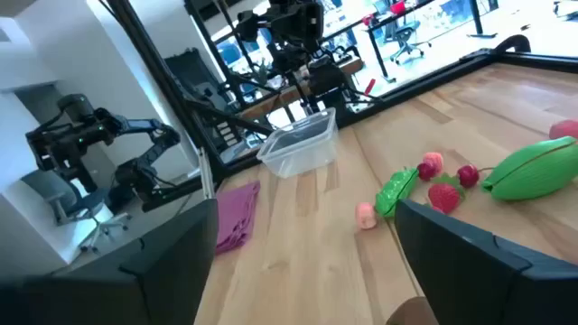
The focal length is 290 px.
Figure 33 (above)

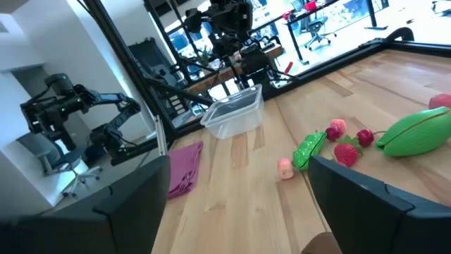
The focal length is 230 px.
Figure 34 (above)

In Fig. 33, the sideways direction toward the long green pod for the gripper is right.
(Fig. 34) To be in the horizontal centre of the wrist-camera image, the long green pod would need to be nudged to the left.
